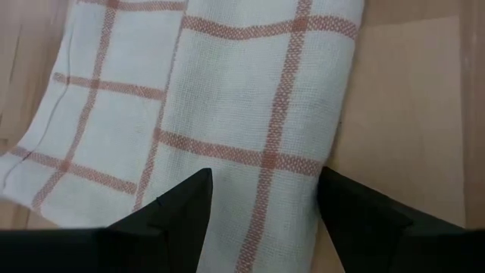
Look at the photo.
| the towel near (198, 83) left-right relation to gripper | Left |
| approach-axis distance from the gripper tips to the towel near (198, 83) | 0.031 meters |
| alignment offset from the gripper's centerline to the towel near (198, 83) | 0.034 meters left, then 0.039 meters up |
